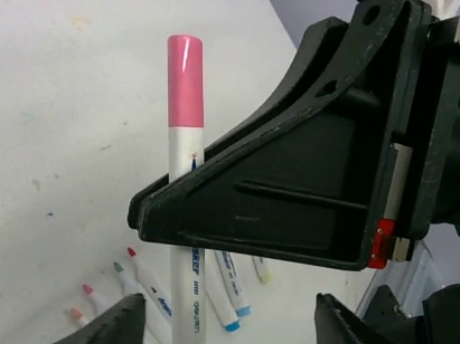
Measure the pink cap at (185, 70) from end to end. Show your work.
True span ≈ 3.0 cm
Endpoints: (185, 35), (185, 126)
Span in pixels = 126 − 35 = 91 px
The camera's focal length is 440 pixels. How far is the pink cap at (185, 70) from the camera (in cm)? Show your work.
Depth = focal length × true span ÷ span in pixels = 440 × 3.0 ÷ 91 = 14.5 cm
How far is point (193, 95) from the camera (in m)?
0.15
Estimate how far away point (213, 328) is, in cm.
33.6
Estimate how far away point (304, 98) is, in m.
0.15
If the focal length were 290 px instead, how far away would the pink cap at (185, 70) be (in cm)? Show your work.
Depth = focal length × true span ÷ span in pixels = 290 × 3.0 ÷ 91 = 9.6 cm
